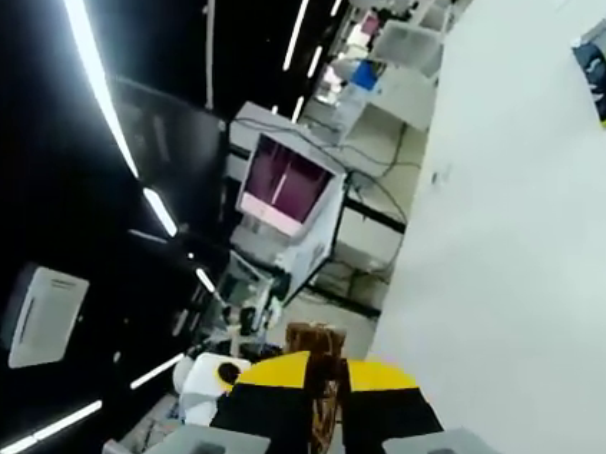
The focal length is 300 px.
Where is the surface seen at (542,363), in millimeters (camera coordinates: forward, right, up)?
(161, 181, -107)

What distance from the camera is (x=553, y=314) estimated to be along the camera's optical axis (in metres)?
0.172

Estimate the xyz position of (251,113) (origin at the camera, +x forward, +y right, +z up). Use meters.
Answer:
(4.822, -0.886, 1.899)

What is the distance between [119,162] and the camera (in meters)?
2.571

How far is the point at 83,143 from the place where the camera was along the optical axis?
6.513 ft

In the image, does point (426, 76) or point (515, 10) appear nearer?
point (515, 10)

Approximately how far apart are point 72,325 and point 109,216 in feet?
4.054

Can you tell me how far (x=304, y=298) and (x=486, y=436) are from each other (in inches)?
65.06

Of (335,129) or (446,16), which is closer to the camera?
(446,16)

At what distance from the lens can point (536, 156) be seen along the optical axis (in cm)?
26.1

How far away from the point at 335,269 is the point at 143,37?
110.73 inches

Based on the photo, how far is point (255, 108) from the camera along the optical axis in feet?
15.881

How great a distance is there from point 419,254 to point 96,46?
2030 millimetres

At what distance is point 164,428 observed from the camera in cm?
425.1

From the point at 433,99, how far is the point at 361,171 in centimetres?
155.7

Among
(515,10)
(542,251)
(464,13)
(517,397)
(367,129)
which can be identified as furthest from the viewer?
(367,129)

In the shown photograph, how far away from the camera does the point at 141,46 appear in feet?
6.750

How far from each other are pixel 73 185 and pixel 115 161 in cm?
53.2

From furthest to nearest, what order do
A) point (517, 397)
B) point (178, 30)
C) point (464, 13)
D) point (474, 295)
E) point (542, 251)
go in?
1. point (178, 30)
2. point (464, 13)
3. point (474, 295)
4. point (542, 251)
5. point (517, 397)

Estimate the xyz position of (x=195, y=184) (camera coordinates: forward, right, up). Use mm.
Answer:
(882, -329, 129)

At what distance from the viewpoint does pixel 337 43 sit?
5087 millimetres

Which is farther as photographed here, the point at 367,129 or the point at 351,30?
the point at 351,30

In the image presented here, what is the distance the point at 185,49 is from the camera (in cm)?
265.0
